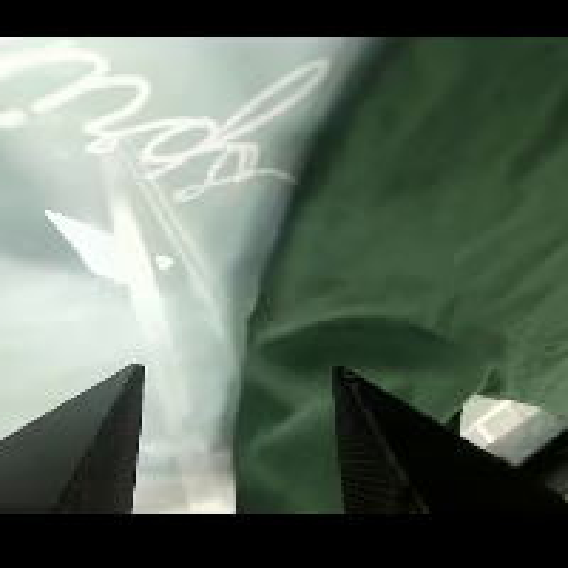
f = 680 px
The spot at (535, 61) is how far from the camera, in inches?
8.3 in
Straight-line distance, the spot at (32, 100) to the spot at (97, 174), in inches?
1.0 in
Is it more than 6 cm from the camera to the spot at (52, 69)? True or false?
True
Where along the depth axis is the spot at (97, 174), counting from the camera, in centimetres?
15.2 cm
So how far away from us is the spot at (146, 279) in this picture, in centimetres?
18.8 cm
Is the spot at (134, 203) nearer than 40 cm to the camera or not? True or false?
True
